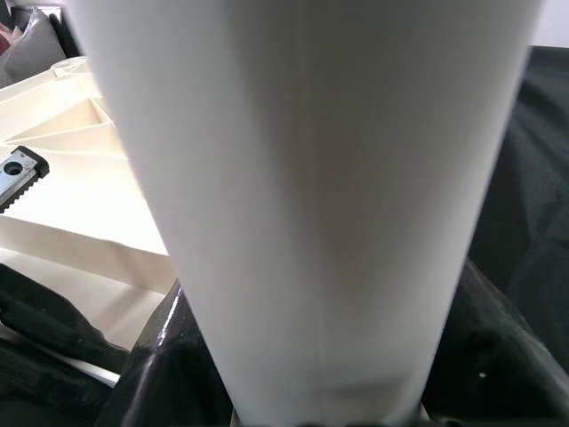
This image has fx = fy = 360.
| depth to the surface at 549,205 (centimeters) | 27.8 |
| sensor-to-surface at 329,137 distance (centimeters) | 4.5 |
| the surface at 372,136 to the surface at 329,137 straight line (centimeters) | 0.6 |
| the surface at 144,341 z distance from camera (centimeters) | 6.1 |
| front-most of the surface at 372,136, the surface at 82,292 | surface at 372,136 |
| distance from camera to the surface at 553,250 (centimeters) | 24.6 |
